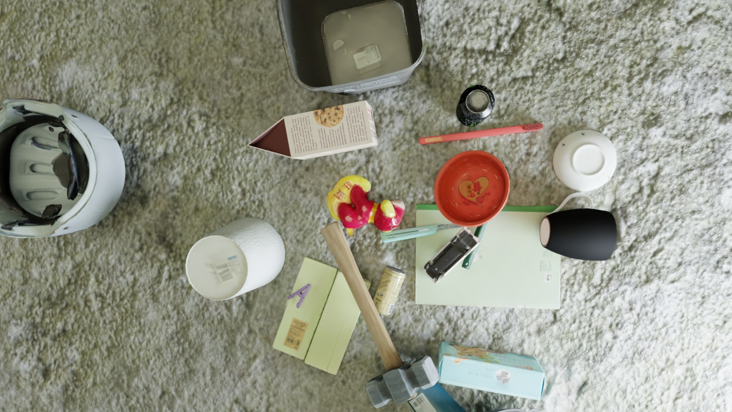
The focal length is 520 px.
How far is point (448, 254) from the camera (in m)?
0.89
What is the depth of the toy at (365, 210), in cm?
91.8
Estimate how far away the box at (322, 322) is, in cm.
96.3
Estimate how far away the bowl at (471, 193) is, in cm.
88.7
